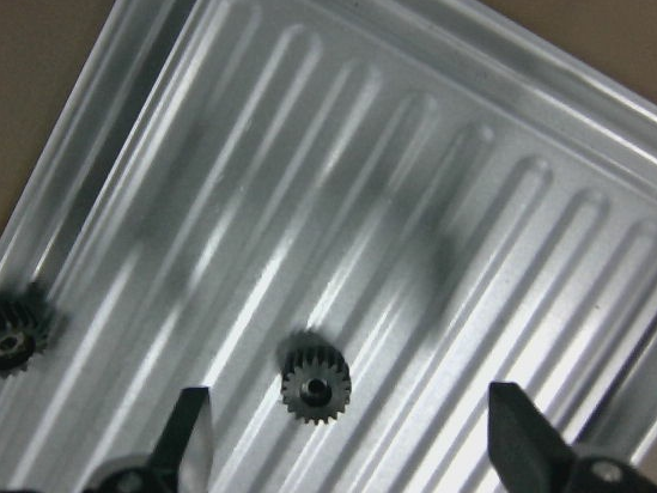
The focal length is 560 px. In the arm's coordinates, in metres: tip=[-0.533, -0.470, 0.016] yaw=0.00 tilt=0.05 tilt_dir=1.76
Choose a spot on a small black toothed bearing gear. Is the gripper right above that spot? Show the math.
Small black toothed bearing gear: at (314, 379)
Where the gripper would land: (345, 395)
Gap right in the image: about -0.010 m
Gap up in the image: about 0.003 m
Image right, in the arm's axes = (cos(yaw), sin(yaw)) = (cos(0.00), sin(0.00)) = (1.000, 0.000)
Image up, in the arm's axes = (-sin(yaw), cos(yaw)) = (0.000, 1.000)
Move = gap right * image right + gap up * image up = -0.010 * (1.000, 0.000) + 0.003 * (0.000, 1.000) = (-0.010, 0.003) m
Target = tip + move = (-0.533, -0.470) + (-0.010, 0.003) = (-0.543, -0.467) m
Distance to move = sqrt((-0.010)^2 + 0.003^2) = 0.010 m
Lined up (within 0.02 m)? 0.010 < 0.02, so yes
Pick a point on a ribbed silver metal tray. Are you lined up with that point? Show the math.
Ribbed silver metal tray: at (400, 158)
Where the gripper would land: (345, 395)
Gap right in the image: about 0.018 m
Gap up in the image: about 0.071 m
Image right, in the arm's axes = (cos(yaw), sin(yaw)) = (cos(0.00), sin(0.00)) = (1.000, 0.000)
Image up, in the arm's axes = (-sin(yaw), cos(yaw)) = (0.000, 1.000)
Move = gap right * image right + gap up * image up = 0.018 * (1.000, 0.000) + 0.071 * (0.000, 1.000) = (0.018, 0.071) m
Target = tip + move = (-0.533, -0.470) + (0.018, 0.071) = (-0.515, -0.399) m
Distance to move = sqrt(0.018^2 + 0.071^2) = 0.073 m
Lined up (within 0.02 m)? 0.073 >= 0.02, so no
